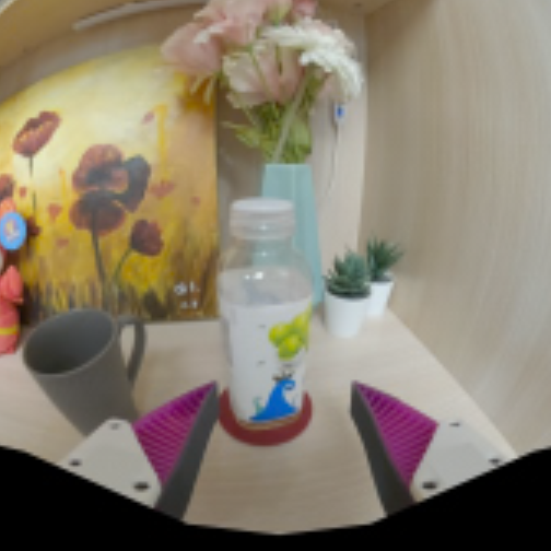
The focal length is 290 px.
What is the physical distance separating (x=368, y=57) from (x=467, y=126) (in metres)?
0.260

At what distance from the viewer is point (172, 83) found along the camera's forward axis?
29.9 cm

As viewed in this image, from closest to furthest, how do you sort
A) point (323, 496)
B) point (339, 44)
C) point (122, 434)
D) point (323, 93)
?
point (122, 434) → point (323, 496) → point (339, 44) → point (323, 93)

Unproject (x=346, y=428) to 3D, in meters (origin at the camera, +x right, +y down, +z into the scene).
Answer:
(0.063, 0.138, 0.228)

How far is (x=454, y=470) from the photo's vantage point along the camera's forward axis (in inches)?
2.38

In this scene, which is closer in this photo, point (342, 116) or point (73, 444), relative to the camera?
point (73, 444)

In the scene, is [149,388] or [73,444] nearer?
[73,444]

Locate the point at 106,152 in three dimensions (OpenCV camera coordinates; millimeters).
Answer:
(-222, -160, 302)

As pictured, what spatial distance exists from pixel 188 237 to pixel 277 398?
0.752 ft

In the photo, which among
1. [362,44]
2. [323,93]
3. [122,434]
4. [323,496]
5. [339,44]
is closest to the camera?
[122,434]

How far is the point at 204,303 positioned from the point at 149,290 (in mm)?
77

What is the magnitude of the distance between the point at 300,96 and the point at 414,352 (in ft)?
1.062

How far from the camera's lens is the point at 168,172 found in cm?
32.5

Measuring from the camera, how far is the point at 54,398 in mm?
139

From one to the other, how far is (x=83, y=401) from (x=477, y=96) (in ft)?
1.404

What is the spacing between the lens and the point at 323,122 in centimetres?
40.8

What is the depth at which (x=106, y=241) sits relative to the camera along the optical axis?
0.326 meters

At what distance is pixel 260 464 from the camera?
0.195 meters

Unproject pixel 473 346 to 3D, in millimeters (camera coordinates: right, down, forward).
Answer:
(210, 75, 244)

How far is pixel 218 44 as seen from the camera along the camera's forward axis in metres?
0.215

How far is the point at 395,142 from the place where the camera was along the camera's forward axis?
1.158 ft

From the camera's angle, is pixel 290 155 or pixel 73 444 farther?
pixel 290 155

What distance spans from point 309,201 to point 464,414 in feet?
0.936
